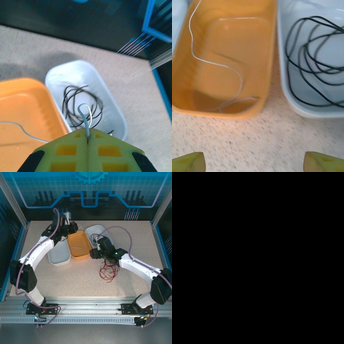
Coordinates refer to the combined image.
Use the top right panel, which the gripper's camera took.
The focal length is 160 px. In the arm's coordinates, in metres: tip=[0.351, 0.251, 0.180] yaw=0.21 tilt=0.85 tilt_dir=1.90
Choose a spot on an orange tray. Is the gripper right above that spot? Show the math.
Orange tray: at (177, 82)
Where the gripper would land: (268, 163)
Offset right in the picture ≈ -0.143 m
Offset up in the picture ≈ 0.126 m
Picture right, in the arm's axes = (cos(yaw), sin(yaw)) = (cos(0.21), sin(0.21)) = (0.978, 0.208)
Picture up, in the arm's axes = (-sin(yaw), cos(yaw)) = (-0.208, 0.978)
Move = offset right · picture right + offset up · picture up = -0.143 · (0.978, 0.208) + 0.126 · (-0.208, 0.978) = (-0.166, 0.093) m
New position = tip + move = (0.351, 0.251) + (-0.166, 0.093) = (0.185, 0.344) m
Distance to move = √((-0.166)² + 0.093²) = 0.190 m
Lined up (within 0.02 m)? 0.190 ≥ 0.02, so no
